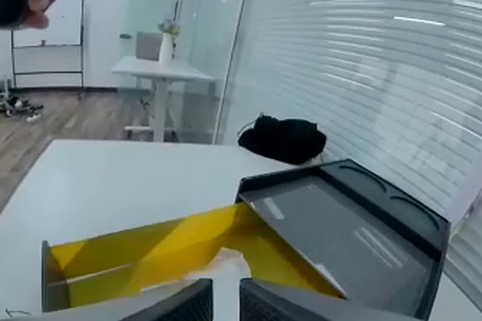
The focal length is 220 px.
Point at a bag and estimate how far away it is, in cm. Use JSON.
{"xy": [287, 141], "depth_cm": 47.5}
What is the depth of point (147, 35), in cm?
162.5
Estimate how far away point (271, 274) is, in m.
0.213
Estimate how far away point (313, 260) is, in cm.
17.9
